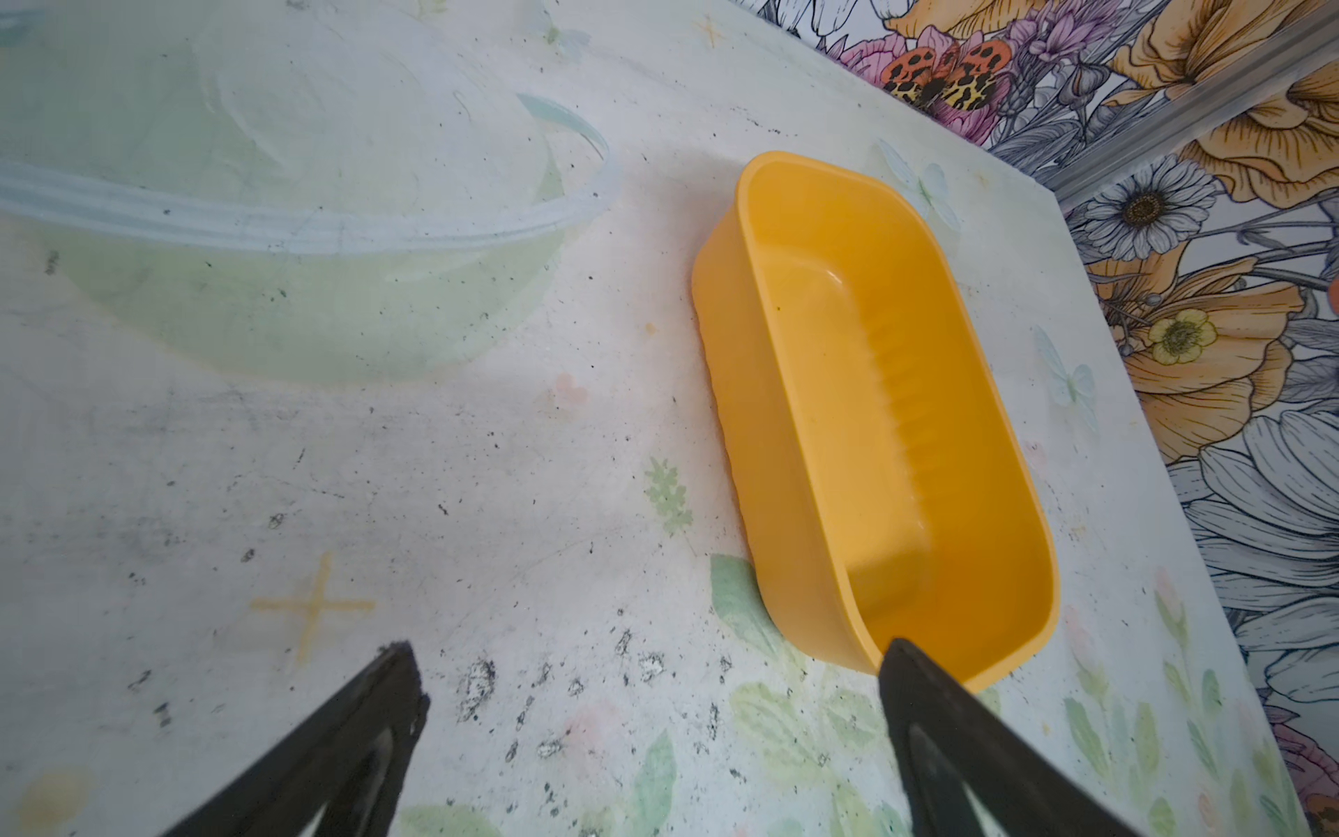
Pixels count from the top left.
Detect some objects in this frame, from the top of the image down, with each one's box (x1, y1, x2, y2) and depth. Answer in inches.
- clear glass bowl: [0, 0, 618, 384], 7.8 in
- yellow plastic container: [693, 153, 1059, 690], 12.0 in

